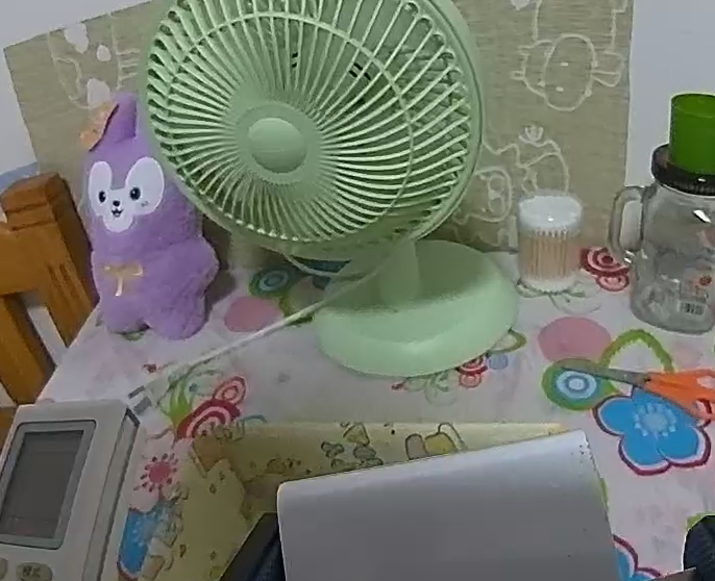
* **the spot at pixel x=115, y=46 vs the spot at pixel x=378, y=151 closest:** spot at pixel x=378, y=151
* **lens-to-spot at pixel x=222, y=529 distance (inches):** 13.0
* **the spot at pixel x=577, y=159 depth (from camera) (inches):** 21.7
